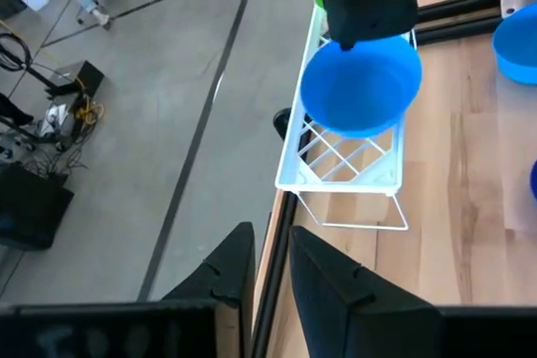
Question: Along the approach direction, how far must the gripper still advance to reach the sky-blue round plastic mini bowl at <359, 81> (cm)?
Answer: Approximately 25.5 cm.

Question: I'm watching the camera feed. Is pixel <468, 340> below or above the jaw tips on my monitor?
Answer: Below.

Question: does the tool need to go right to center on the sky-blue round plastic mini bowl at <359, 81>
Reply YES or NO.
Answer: YES.

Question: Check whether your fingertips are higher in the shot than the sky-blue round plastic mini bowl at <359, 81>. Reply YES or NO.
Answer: NO.

